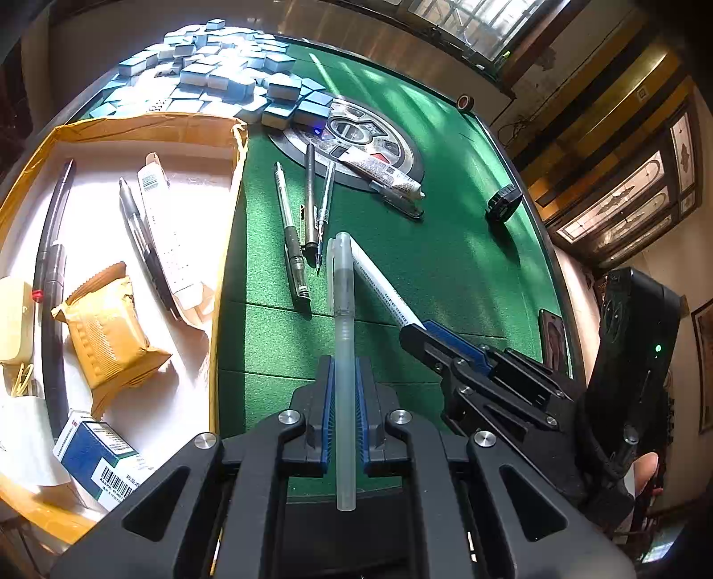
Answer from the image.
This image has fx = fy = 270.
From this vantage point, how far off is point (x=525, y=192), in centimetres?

approx. 50.1 cm

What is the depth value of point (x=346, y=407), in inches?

approx. 4.6 in

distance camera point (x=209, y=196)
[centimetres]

approx. 19.9 cm

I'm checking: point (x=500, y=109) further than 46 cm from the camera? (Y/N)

Y

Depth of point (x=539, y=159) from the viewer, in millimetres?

approx. 1168 mm

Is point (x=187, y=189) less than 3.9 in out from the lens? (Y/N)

N

